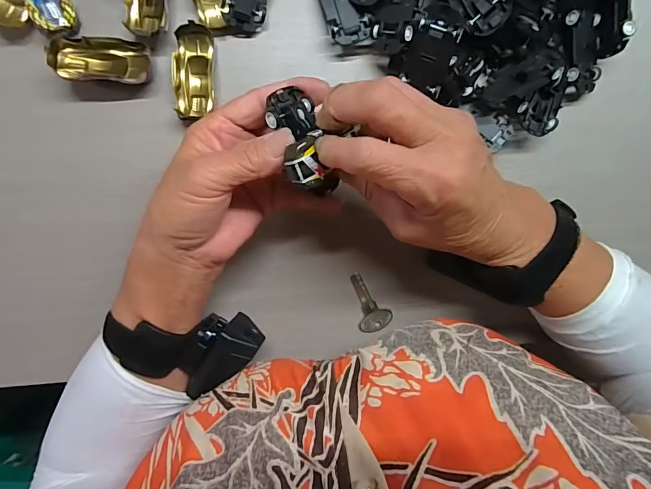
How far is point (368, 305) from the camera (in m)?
0.32
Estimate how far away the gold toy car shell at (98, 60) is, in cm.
27.3
